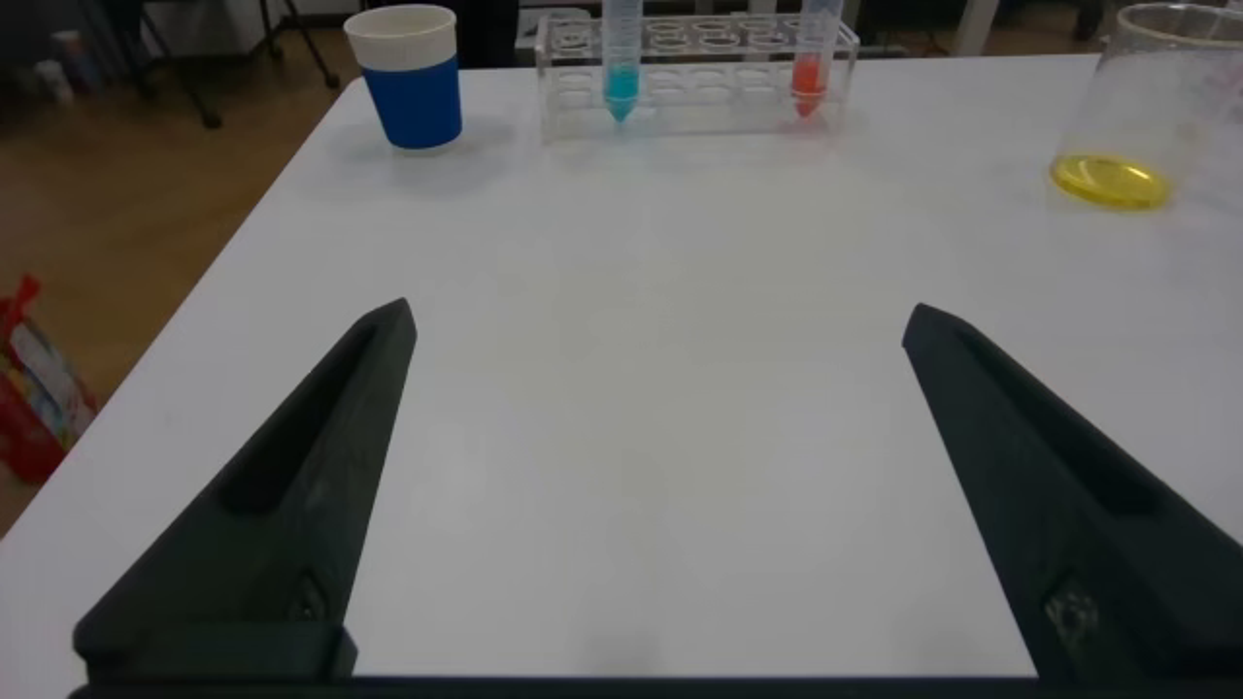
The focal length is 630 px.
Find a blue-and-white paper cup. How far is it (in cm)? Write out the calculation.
Pixel: (403, 39)
Edge pixels: (367, 79), (458, 74)
Apparent size = sqrt((458 - 367)**2 + (79 - 74)**2) = 91 px
Actual size ~ 6.4 cm
Distance = focal length * actual size / apparent size = 630 * 6.4 / 91 = 44.3 cm
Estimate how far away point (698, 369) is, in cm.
31.6
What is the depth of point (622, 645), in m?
0.220
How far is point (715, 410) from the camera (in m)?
0.296
